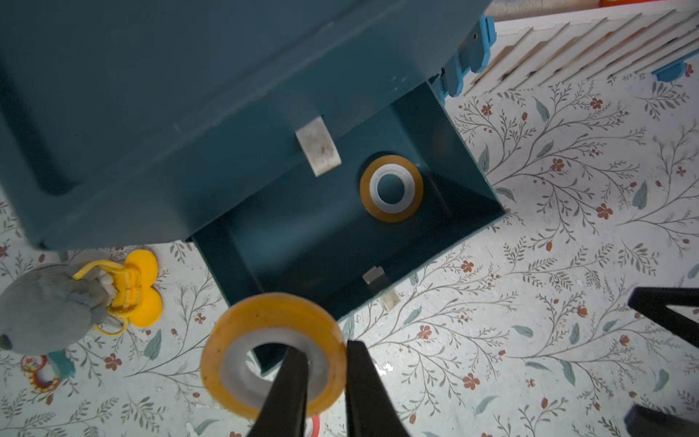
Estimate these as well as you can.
By what amount is the point at x=518, y=206 deeper than the open drawer at pixel x=303, y=250 in centimeters? Digits only.
6.1
I want to know how far the point at x=183, y=231 is from the camera. Measure in centimeters. Digits only.
13.0
Give me the range from the camera to the point at x=405, y=128. Measure in centimeters. Digits only.
22.6
What's the camera depth reading for the point at x=605, y=207 in centimeters? Digits only.
29.2
Estimate depth: the point at x=313, y=371. Measure in centimeters. Digits only.
8.6
